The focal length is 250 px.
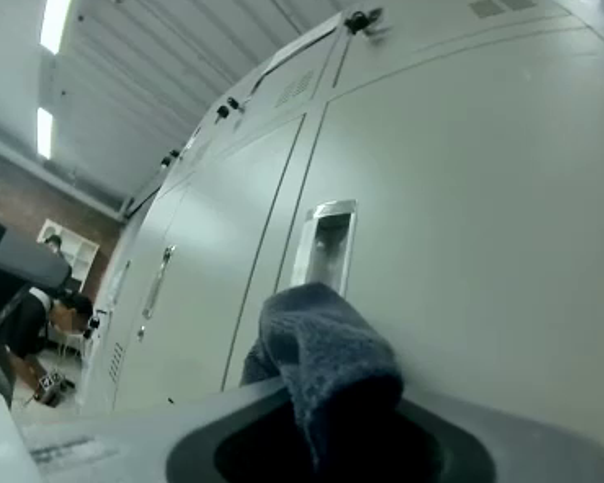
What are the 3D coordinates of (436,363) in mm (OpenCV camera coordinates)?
(54, 50, 85)

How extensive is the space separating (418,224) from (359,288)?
46 millimetres

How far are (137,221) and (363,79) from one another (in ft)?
15.250

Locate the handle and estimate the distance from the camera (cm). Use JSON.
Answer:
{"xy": [322, 243], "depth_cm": 15.8}

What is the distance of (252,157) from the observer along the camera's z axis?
1.011ft

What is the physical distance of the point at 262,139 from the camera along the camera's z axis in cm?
31.6

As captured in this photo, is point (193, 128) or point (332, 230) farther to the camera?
point (193, 128)

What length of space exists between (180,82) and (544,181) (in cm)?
266.9

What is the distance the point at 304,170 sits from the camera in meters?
0.212

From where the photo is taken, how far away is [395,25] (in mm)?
258

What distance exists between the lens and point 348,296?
129mm

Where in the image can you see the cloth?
[322, 353]

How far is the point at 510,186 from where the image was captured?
0.094 m

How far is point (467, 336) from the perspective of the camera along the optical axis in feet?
0.269

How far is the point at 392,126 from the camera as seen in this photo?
167mm

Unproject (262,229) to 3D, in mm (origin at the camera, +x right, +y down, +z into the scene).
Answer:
(-34, -11, 213)

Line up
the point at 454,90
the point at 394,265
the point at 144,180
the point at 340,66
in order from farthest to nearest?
1. the point at 144,180
2. the point at 340,66
3. the point at 454,90
4. the point at 394,265

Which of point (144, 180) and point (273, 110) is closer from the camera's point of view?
point (273, 110)

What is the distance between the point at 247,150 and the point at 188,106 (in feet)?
8.179
